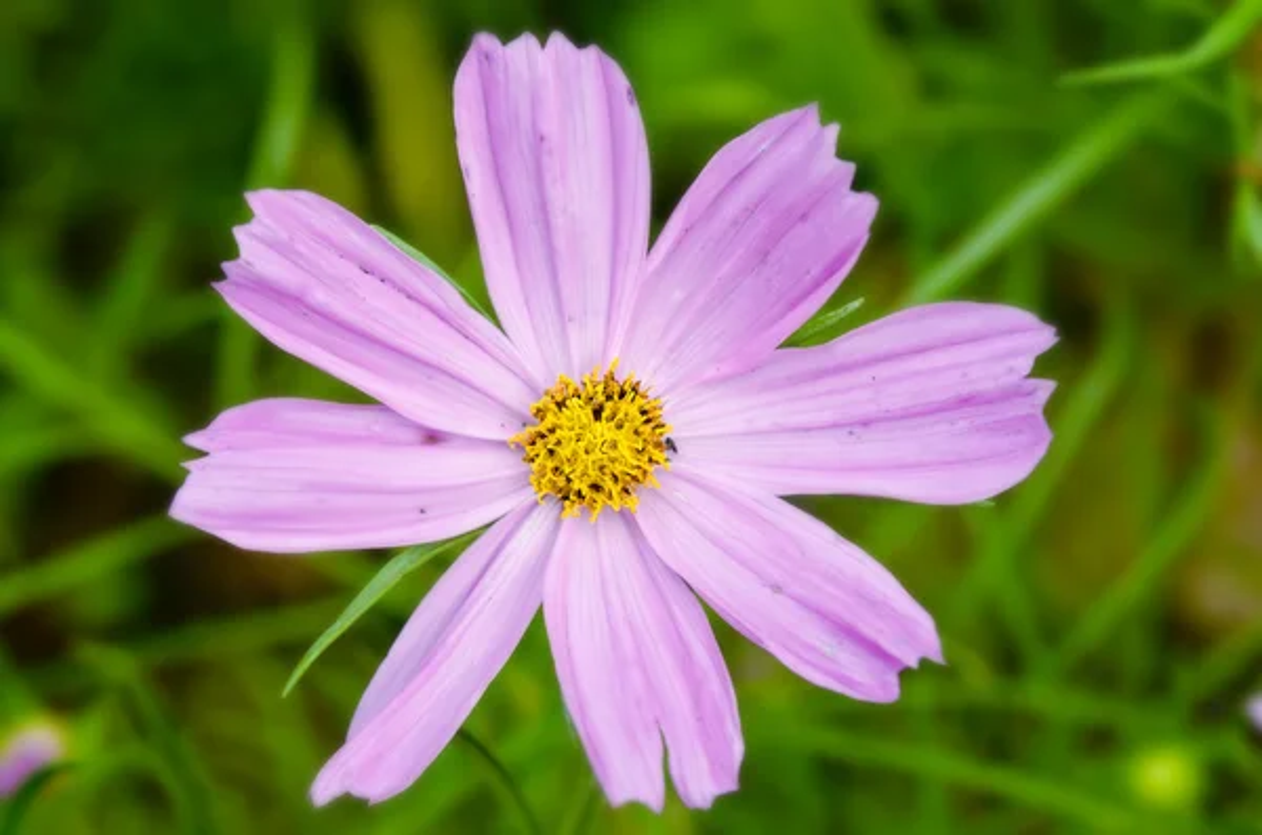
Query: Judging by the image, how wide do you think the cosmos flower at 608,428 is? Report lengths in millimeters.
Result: ~72 millimeters.
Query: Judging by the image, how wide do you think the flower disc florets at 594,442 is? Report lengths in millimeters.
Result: ~13 millimeters.
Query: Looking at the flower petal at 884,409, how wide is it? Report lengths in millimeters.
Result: ~15 millimeters.
